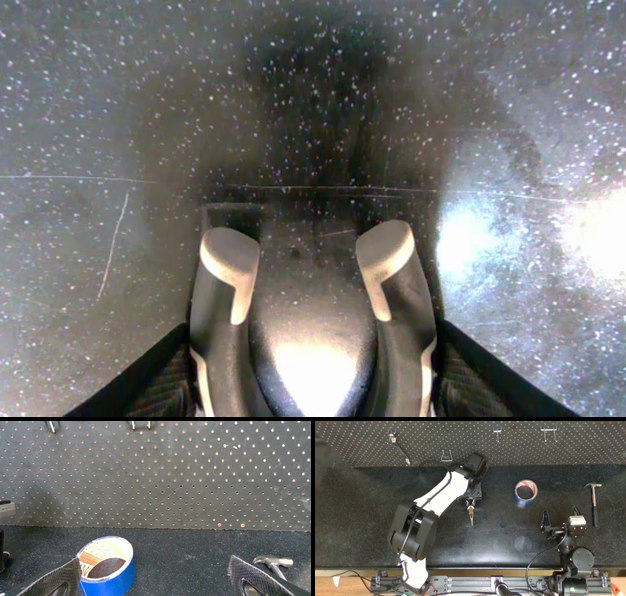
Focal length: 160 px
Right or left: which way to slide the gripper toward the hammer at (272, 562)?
The hammer at (272, 562)? right.
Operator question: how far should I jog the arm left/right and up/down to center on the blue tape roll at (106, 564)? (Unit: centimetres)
Move 9.1cm to the left and 15.1cm down to align with the blue tape roll at (106, 564).
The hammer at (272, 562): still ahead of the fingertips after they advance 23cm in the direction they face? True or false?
false
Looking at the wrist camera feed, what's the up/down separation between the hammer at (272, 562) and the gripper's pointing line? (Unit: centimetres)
Offset is 12.7cm down.
